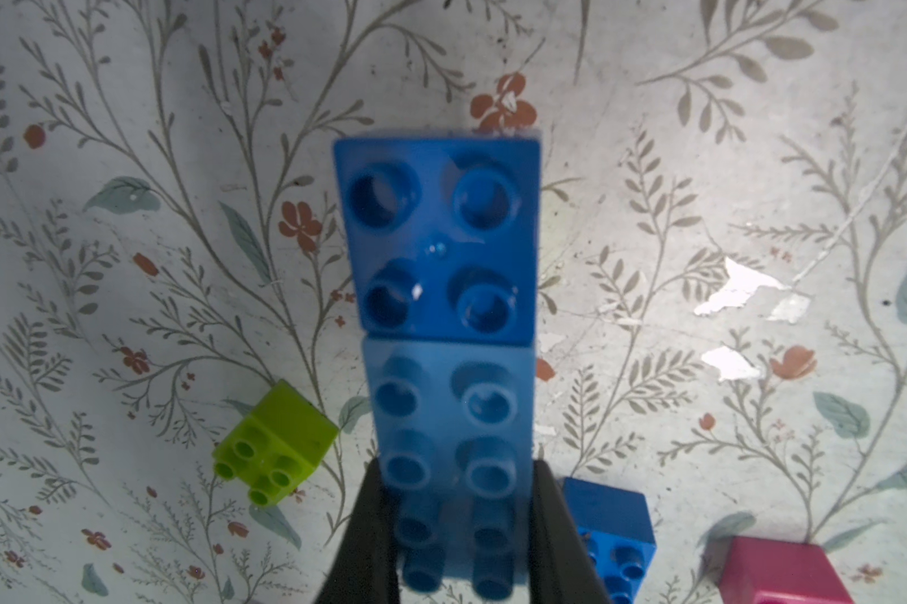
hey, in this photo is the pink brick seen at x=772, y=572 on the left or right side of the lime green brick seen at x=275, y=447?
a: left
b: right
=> b
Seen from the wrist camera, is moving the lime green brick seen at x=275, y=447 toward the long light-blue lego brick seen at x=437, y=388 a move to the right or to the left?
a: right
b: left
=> a
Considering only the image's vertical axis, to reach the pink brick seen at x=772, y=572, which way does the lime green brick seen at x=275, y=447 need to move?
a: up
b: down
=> b
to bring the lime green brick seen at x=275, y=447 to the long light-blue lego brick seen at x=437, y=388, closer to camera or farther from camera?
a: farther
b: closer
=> b
